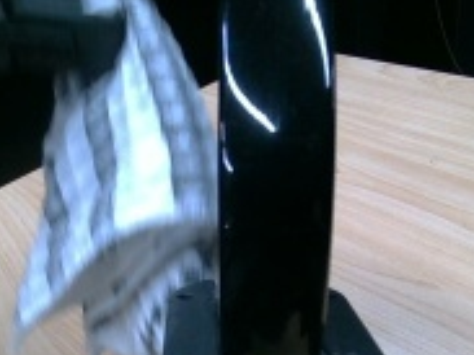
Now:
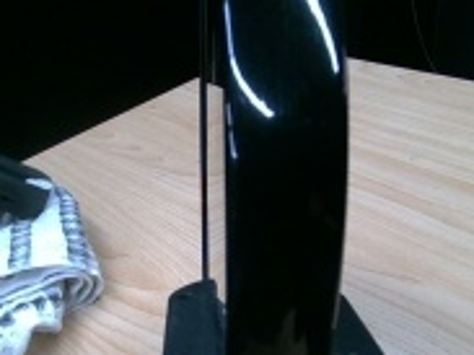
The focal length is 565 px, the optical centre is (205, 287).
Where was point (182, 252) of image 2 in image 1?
hidden
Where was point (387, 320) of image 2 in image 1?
[403, 326]
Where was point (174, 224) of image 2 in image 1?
hidden
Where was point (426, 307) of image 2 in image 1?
[443, 313]
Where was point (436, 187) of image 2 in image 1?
[456, 191]
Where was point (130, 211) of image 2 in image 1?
hidden
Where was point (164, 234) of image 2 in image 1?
hidden
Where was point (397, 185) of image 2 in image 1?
[416, 188]
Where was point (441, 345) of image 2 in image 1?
[459, 352]
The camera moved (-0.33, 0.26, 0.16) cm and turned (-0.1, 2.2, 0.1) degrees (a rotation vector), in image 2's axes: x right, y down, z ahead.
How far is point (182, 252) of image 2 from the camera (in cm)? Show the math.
Match in image 1: hidden, so can't triangulate
Estimated depth ~ 37.7 cm
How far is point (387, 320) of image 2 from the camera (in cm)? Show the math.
Match in image 1: (403, 326)
Lens distortion: small
Corrected for the turn = (403, 326) rotated by (0.1, -2.2, -0.1) degrees = (379, 324)
Disparity in x = 379 - 387 = -8 px, too small to triangulate
Estimated depth ~ 29.6 cm
